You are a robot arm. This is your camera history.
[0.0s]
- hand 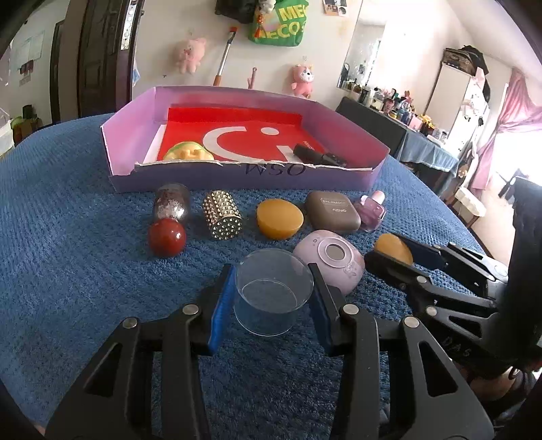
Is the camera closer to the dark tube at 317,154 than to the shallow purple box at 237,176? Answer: No
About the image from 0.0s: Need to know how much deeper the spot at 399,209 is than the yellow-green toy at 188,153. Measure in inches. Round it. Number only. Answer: 3
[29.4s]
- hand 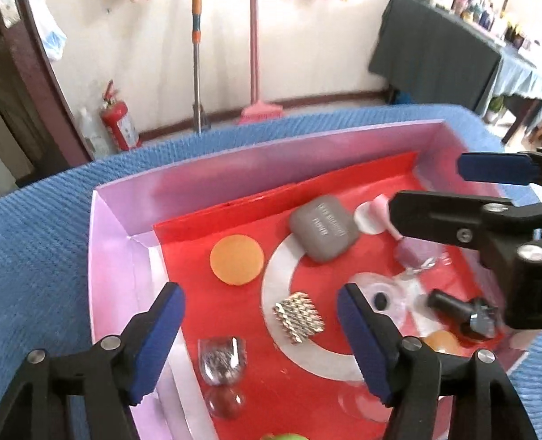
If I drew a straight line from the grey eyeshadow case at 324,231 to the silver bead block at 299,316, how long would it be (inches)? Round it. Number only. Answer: 3
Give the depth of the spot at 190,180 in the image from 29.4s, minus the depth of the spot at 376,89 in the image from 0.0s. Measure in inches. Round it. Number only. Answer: -44
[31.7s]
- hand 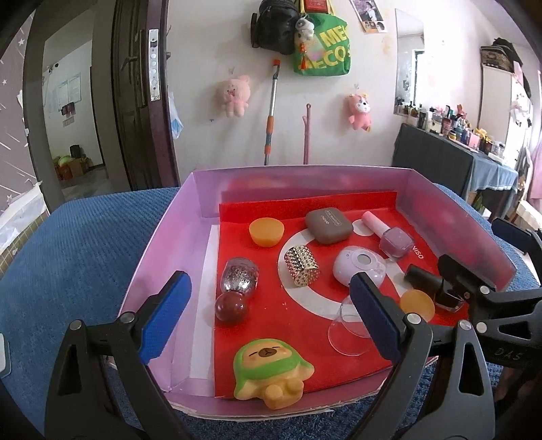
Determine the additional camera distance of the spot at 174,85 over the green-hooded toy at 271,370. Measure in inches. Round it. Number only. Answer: 34
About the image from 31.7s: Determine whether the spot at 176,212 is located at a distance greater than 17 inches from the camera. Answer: No
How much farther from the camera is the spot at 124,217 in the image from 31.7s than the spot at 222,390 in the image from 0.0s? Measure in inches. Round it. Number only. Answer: 8
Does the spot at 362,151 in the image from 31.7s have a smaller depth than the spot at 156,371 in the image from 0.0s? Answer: No
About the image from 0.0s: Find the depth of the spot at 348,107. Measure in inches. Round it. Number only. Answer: 53
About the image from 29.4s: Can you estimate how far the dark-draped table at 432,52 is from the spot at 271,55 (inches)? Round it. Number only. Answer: 30
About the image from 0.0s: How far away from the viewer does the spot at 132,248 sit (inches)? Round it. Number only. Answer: 5
